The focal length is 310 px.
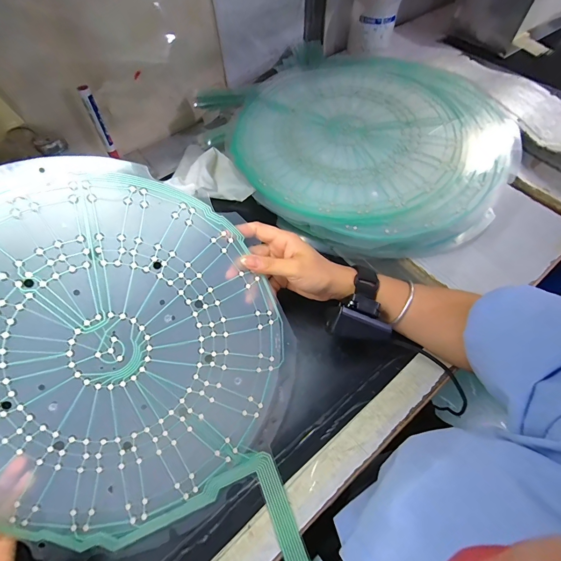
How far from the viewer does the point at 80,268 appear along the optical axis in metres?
0.299

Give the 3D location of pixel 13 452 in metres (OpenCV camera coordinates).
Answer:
(-0.242, 0.156, 0.279)

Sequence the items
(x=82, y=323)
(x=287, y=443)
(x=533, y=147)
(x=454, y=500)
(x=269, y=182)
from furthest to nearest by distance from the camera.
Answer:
(x=533, y=147)
(x=269, y=182)
(x=287, y=443)
(x=82, y=323)
(x=454, y=500)

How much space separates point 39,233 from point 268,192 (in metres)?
0.268

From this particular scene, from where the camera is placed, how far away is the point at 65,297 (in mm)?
295

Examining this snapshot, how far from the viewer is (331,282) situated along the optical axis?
13.52 inches

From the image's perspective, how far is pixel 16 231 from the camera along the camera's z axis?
0.916 ft

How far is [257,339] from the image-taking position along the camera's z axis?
34.2cm

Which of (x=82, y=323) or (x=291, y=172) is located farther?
(x=291, y=172)

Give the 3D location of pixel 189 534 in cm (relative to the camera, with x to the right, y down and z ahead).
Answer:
(-8.9, 24.8, 30.1)

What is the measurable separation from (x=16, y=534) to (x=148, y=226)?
1.003 ft

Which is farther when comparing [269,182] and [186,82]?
[186,82]

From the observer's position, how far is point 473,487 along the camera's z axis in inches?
8.52

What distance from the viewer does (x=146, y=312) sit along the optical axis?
1.038ft

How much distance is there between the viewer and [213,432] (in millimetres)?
324

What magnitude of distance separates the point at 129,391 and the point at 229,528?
0.554 ft

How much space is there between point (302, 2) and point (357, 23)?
160 millimetres

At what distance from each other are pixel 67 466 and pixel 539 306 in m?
0.459

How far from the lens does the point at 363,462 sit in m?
0.330

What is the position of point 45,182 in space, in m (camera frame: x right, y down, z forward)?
(-0.217, -0.091, 0.285)

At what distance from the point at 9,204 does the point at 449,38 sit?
1003 mm

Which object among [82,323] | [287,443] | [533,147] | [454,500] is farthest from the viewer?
[533,147]

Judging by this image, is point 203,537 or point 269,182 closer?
point 203,537
